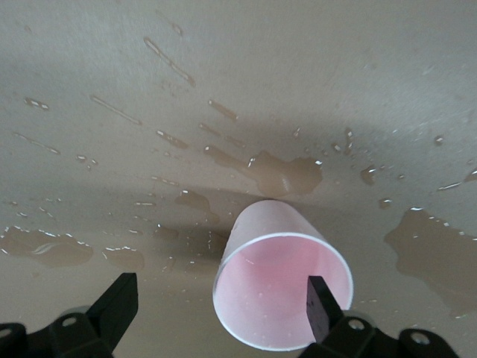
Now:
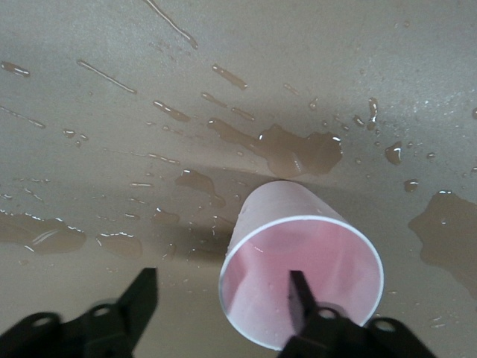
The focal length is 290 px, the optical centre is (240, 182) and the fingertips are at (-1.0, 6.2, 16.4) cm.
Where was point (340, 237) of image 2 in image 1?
[321, 250]
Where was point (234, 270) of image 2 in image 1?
[227, 280]
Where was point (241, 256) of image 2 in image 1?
[233, 268]
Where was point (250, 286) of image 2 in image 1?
[242, 294]
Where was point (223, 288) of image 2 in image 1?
[217, 296]
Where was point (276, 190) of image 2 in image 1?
[264, 209]
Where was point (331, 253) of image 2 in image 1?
[313, 264]
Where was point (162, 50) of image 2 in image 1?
[164, 88]
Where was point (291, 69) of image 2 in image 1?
[276, 104]
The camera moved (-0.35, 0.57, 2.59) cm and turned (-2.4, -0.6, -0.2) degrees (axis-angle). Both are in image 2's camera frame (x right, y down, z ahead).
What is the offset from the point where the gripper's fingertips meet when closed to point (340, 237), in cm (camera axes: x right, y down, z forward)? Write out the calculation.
Match in image 1: (321, 250)
Lens distortion: small
With the camera's turn undone = (321, 250) rotated by (2.4, 0.6, 0.2) degrees = (323, 238)
Disparity in x = 323 - 340 = -17 px
Pixels from centre = 323 - 240 = 83 px
Depth = (focal length × move right - pixels from centre × move ahead) / disparity = (290 × (-0.35) - 83 × 2.59) / (-17) = (-101.5 - 214.97) / (-17) = -316.47 / (-17) = 18.6 cm
Right of the camera = (x - centre x) × depth / focal length = (340 - 240) × 18.6 / 290 = 6.4 cm
Down from the camera = (y - centre y) × depth / focal length = (237 - 182) × 18.6 / 290 = 3.5 cm
From the fingertips = (right, down, depth) - fingertips = (6.4, 3.5, 18.6) - (-1.0, 6.2, 16.4) = (7.4, -2.7, 2.2) cm
Would the fingertips close on that exact spot? no
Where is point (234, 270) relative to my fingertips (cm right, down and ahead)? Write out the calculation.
Match in image 1: (227, 280)
Lens distortion: small
With the camera's turn undone = (227, 280) rotated by (2.4, 0.6, 0.2) degrees = (230, 267)
Disparity in x = 230 - 234 = -4 px, too small to triangulate
Estimated depth ≈ 16.3 cm
Right of the camera = (x - centre x) × depth / focal length = (234 - 240) × 16.3 / 290 = -0.3 cm
Down from the camera = (y - centre y) × depth / focal length = (270 - 182) × 16.3 / 290 = 4.9 cm
From the fingertips = (right, down, depth) - fingertips = (-0.3, 4.9, 16.3) - (-1.0, 6.2, 16.4) = (0.7, -1.3, -0.1) cm
Would the fingertips close on that exact spot? maybe
